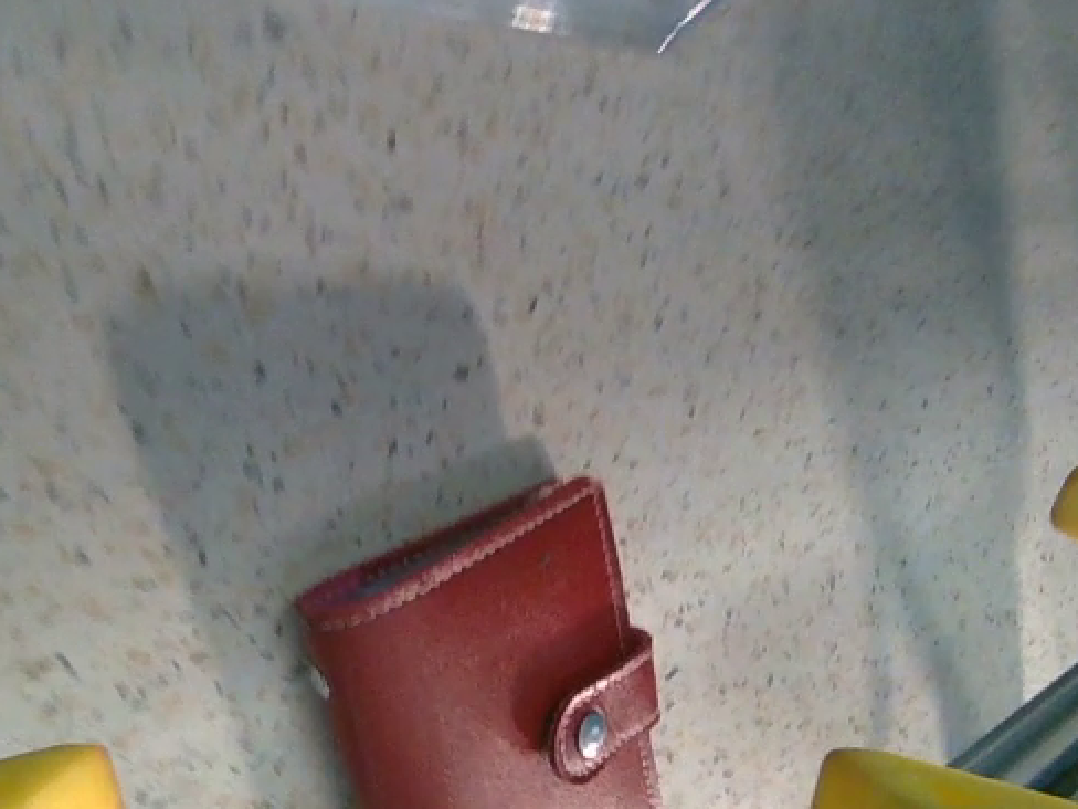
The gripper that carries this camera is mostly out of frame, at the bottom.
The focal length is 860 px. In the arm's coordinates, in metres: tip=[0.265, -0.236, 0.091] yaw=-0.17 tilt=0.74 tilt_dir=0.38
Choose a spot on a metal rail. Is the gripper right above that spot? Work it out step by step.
Metal rail: pixel (1045, 721)
Spot straight below the gripper: (195, 624)
Error right in the picture ≈ 0.420 m
Error up in the picture ≈ -0.122 m
Picture right, in the arm's axes = (cos(yaw), sin(yaw)) = (cos(-0.17), sin(-0.17)) = (0.986, -0.169)
Picture up, in the arm's axes = (-sin(yaw), cos(yaw)) = (0.169, 0.986)
Move = error right * picture right + error up * picture up = 0.420 * (0.986, -0.169) + (-0.122) * (0.169, 0.986) = (0.394, -0.191) m
Goal = tip + move = (0.265, -0.236) + (0.394, -0.191) = (0.659, -0.427) m
Length of the move = sqrt(0.394^2 + (-0.191)^2) = 0.438 m
Lined up (within 0.02 m)? 0.438 >= 0.02, so no
